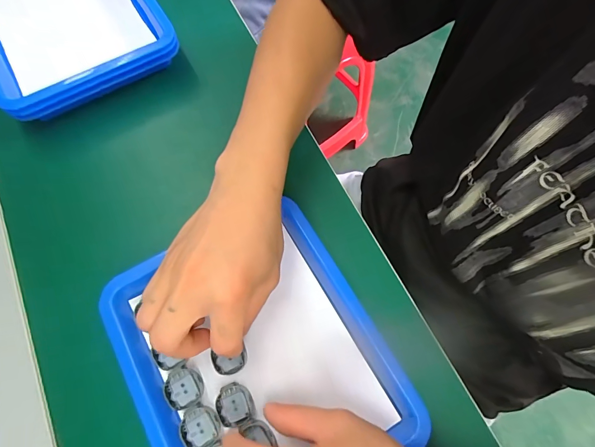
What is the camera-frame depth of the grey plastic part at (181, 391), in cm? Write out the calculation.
Edge pixels: (182, 367), (182, 409)
Real size parallel to the image plane ≈ 3.2 cm
Apparent size = 409 - 367 = 42 px
Focal length ≈ 340 px
Depth = focal length × real size / apparent size = 340 × 3.2 / 42 = 25.9 cm
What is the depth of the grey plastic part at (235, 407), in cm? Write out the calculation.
Edge pixels: (225, 385), (242, 423)
Real size parallel to the image plane ≈ 3.1 cm
Apparent size = √((242 - 225)² + (423 - 385)²) = 42 px
Depth = focal length × real size / apparent size = 340 × 3.1 / 42 = 25.1 cm
